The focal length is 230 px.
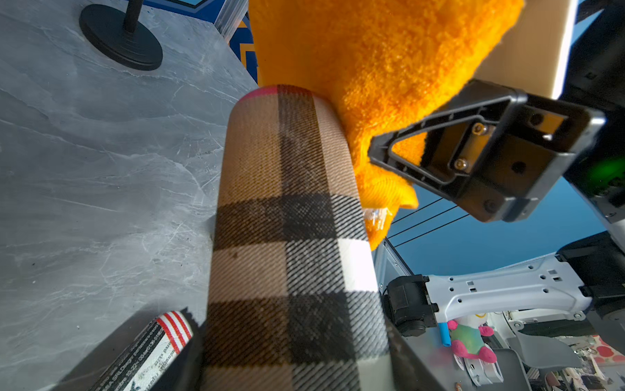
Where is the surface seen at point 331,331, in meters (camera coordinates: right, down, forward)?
(0.005, 0.035, 0.066)

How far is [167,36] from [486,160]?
0.585 meters

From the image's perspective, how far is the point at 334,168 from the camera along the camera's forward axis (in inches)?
3.52

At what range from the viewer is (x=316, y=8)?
10.0 centimetres

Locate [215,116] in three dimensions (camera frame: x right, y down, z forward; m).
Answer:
(-0.197, -0.150, 0.456)

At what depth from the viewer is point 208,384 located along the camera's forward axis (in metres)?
0.065

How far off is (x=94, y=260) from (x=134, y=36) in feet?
1.179

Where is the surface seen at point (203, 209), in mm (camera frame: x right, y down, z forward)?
(-166, 19, 344)

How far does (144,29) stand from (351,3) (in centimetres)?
48.8

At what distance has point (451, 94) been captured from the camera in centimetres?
10.2

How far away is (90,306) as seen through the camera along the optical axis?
20.9 centimetres

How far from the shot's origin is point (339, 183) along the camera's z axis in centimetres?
8.8

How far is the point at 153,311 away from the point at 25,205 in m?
0.153

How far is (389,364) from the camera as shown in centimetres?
7.2

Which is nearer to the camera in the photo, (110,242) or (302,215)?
(302,215)

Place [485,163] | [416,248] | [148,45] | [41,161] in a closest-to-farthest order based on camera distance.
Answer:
[485,163] < [41,161] < [148,45] < [416,248]

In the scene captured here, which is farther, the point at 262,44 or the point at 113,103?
the point at 113,103

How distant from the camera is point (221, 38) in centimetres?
61.8

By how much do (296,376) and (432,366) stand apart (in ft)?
2.465

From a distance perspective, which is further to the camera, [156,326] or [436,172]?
[156,326]

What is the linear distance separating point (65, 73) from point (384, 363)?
44.9cm

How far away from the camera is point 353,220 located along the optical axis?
8.3 cm

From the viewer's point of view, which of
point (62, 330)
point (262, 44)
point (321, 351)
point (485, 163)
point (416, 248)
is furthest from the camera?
point (416, 248)
